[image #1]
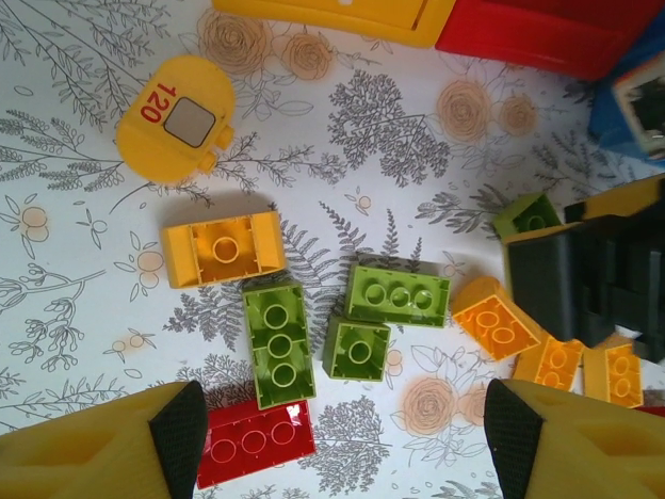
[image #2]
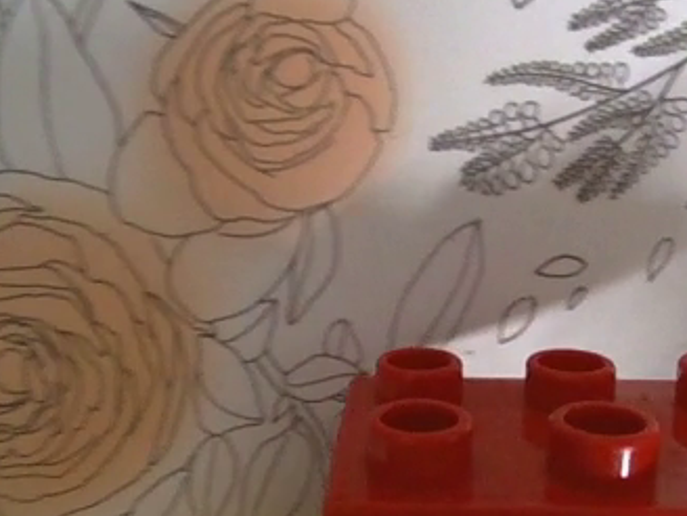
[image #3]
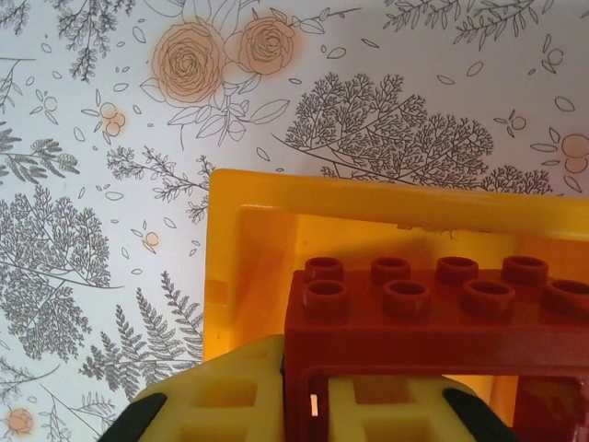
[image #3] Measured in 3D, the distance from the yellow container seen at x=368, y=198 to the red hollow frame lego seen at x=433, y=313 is 3.3 cm.
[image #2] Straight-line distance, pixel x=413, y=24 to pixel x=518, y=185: 2.3 cm.
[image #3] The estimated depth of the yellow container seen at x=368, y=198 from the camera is 9.1 cm.
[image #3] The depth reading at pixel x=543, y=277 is 8.2 cm.
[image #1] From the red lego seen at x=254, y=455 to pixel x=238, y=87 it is 20.0 cm.
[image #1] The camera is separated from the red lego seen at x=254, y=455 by 22.2 cm.
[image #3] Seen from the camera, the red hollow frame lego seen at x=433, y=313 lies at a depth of 7.0 cm.
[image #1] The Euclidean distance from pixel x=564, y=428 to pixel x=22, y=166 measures 24.5 cm.
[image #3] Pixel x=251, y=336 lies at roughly 12.0 cm from the camera.
